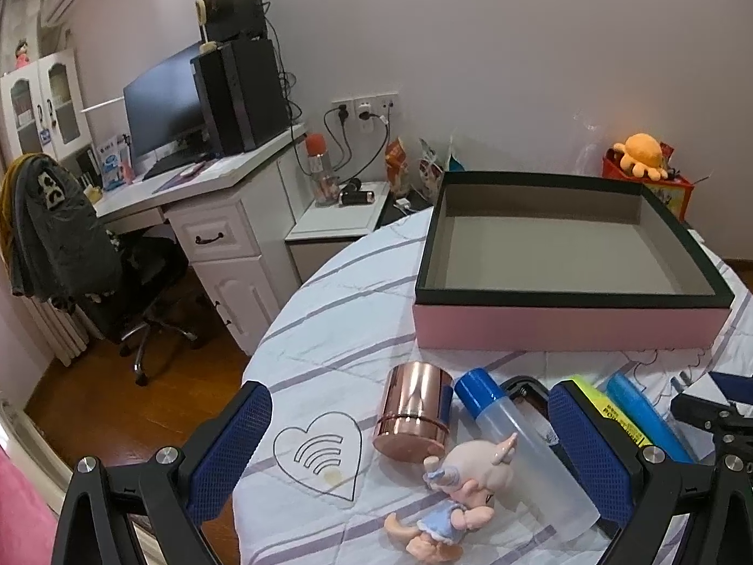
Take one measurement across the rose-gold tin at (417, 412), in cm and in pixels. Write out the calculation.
True size ≈ 4.1 cm
Opposite edges: (380, 406), (449, 418)
Size in pixels = √((449 − 380)² + (418 − 406)²) = 70 px
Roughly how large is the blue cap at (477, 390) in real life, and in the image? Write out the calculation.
True size ≈ 2.3 cm
Opposite edges: (462, 402), (493, 379)
Size in pixels = √((493 − 462)² + (402 − 379)²) = 39 px
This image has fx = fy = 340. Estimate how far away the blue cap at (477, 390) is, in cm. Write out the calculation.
Depth = focal length × true size / size in pixels = 340 × 2.3 / 39 = 20.1 cm
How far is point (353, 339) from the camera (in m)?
0.28
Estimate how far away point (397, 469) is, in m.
0.19
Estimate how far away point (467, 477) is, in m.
0.14
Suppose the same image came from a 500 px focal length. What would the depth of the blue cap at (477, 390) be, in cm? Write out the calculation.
Depth = focal length × true size / size in pixels = 500 × 2.3 / 39 = 29.5 cm
